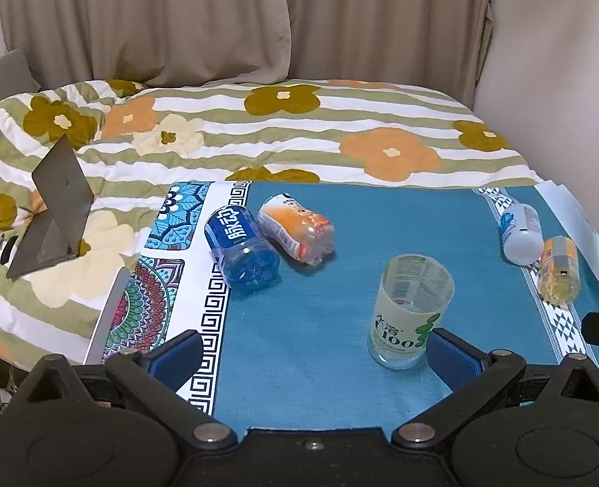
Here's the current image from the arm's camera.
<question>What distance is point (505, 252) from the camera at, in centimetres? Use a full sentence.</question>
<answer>Relative to the camera, point (505, 252) sits at a depth of 42.0cm.</answer>
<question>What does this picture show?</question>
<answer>A gripper reaches over a blue patterned cloth holding several bottles and a clear cup, with a flowered, striped bed, an open laptop and curtains behind.</answer>
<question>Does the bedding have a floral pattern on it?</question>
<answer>Yes, it does</answer>
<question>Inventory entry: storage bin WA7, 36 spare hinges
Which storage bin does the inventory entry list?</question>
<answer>WA7</answer>
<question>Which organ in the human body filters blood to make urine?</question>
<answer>The kidney</answer>
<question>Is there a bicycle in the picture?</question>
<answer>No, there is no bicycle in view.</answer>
